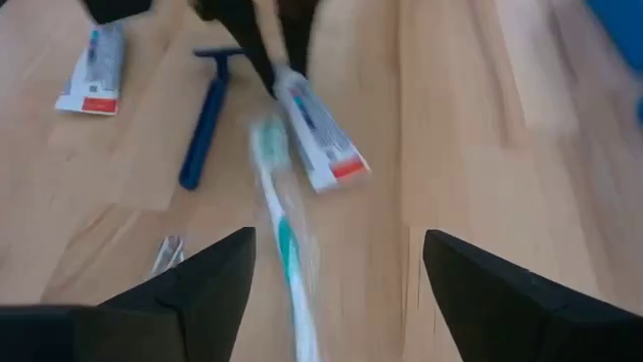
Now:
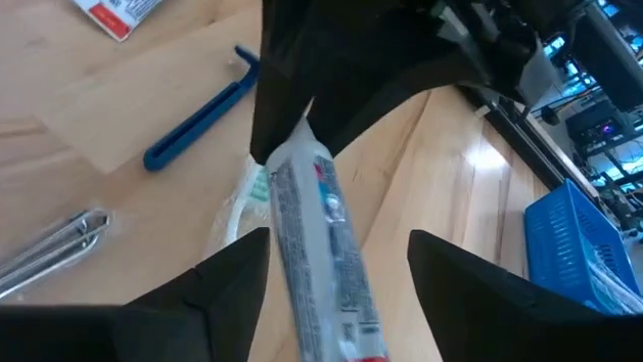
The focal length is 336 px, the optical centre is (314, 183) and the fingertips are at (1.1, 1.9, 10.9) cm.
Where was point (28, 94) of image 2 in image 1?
[88, 191]
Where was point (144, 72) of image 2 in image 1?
[145, 122]
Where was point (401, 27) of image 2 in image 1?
out of view
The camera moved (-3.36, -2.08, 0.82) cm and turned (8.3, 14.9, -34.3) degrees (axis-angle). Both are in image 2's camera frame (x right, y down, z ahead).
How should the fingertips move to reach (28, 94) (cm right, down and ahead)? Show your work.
Same point in image 1: (88, 191)
Lens distortion: small
With the camera's turn undone = (88, 191) rotated by (-8.3, -14.9, 34.3) degrees = (-27, 57)
Shift in x = -27 - 28 = -55 px
Pixels from centre = -27 - 314 = -341 px
Depth = (focal length * move right - pixels from centre * move ahead) / shift = (336 * (-3.36) - (-341) * 0.82) / (-55) = (-1128.96 - (-279.62)) / (-55) = -849.34 / (-55) = 15.4 cm
Right of the camera: about -13.3 cm
Down from the camera: about -4.2 cm
From the fingertips = (right, down, depth) - fingertips = (-13.3, -4.2, 15.4) - (1.1, 1.9, 10.9) = (-14.4, -6.1, 4.5) cm
Would closing now pinch that exact spot? no
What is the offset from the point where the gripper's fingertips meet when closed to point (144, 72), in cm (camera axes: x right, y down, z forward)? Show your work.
Same point in image 1: (145, 122)
Lens distortion: small
With the camera's turn undone = (145, 122) rotated by (-8.3, -14.9, 34.3) degrees = (94, 41)
Shift in x = 94 - 144 = -50 px
Pixels from centre = 94 - 314 = -220 px
Depth = (focal length * move right - pixels from centre * move ahead) / shift = (336 * (-3.36) - (-220) * 0.82) / (-50) = (-1128.96 - (-180.4)) / (-50) = -948.56 / (-50) = 19.0 cm
Right of the camera: about -9.7 cm
Down from the camera: about -6.4 cm
From the fingertips = (right, down, depth) - fingertips = (-9.7, -6.4, 19.0) - (1.1, 1.9, 10.9) = (-10.8, -8.3, 8.1) cm
Would closing now pinch that exact spot? no
